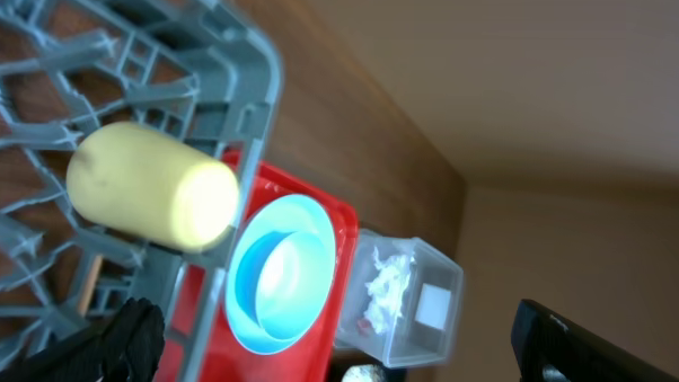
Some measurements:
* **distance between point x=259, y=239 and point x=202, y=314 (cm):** 15.1
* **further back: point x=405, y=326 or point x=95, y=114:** point x=405, y=326
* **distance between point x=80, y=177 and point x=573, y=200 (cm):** 102.6
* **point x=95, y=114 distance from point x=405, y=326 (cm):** 70.4
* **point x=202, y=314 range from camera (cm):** 24.3
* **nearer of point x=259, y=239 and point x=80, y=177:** point x=80, y=177
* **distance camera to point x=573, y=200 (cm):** 91.7
